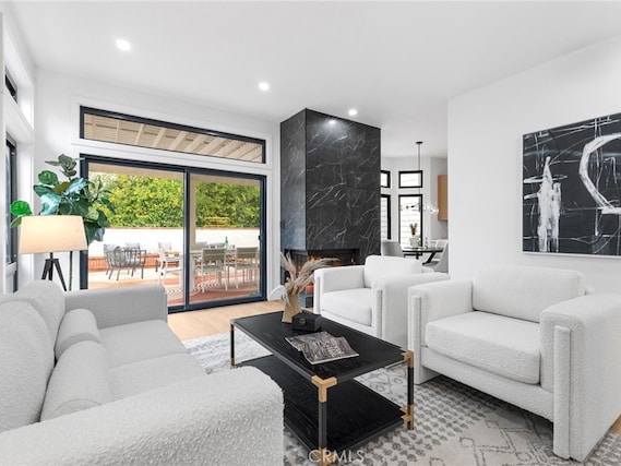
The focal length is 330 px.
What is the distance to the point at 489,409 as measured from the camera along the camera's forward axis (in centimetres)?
192

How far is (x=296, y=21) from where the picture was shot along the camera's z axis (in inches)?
106

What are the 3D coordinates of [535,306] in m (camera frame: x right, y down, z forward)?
(1.48, 0.48, 2.11)

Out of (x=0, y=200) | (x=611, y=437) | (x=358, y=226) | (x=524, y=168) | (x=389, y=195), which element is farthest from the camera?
(x=389, y=195)

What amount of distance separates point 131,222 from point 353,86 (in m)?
3.15

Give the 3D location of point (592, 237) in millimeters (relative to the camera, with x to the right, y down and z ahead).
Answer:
(2535, 39, 2871)

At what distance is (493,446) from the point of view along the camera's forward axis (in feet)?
5.24

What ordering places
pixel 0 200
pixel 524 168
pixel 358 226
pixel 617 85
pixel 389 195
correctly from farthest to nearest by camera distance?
pixel 389 195, pixel 358 226, pixel 524 168, pixel 617 85, pixel 0 200

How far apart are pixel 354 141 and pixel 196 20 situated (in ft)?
9.28

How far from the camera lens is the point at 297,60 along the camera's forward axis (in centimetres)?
330

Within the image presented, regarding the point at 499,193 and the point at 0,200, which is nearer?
the point at 0,200

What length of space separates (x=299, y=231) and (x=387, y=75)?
2.23m

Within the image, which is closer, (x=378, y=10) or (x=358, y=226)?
(x=378, y=10)

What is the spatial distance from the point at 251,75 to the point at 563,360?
143 inches

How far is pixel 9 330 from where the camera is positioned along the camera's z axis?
3.29ft

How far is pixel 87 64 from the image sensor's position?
343 centimetres

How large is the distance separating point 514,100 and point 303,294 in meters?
3.59

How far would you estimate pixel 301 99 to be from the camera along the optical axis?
13.9 feet

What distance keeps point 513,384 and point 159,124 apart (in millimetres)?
4479

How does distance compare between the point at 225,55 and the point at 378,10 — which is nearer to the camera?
the point at 378,10

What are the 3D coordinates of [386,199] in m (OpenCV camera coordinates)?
(1.84, -0.81, 7.85)

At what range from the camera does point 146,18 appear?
2.68 meters

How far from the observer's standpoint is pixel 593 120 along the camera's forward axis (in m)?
2.88
